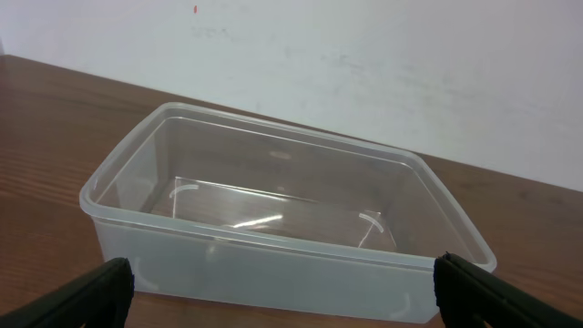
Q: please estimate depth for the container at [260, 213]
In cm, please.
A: Its depth is about 36.4 cm.
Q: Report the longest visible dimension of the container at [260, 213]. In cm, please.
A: Approximately 31.2 cm.
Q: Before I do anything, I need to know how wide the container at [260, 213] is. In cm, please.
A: I'd say 19.5 cm.
